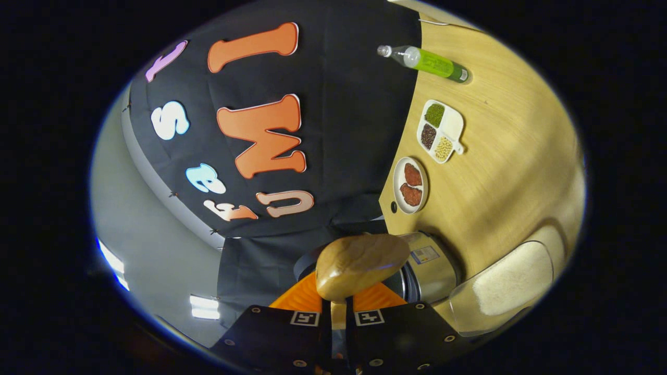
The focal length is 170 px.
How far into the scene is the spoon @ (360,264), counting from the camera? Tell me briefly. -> Looks like 74 millimetres.
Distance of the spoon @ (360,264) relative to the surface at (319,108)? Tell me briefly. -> Close to 540 millimetres.
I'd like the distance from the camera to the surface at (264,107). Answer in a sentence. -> The depth is 442 millimetres.
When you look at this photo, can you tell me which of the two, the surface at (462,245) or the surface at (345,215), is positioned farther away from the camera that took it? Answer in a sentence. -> The surface at (345,215) is the farther one.
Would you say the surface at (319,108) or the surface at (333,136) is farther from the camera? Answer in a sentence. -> My answer is the surface at (333,136).
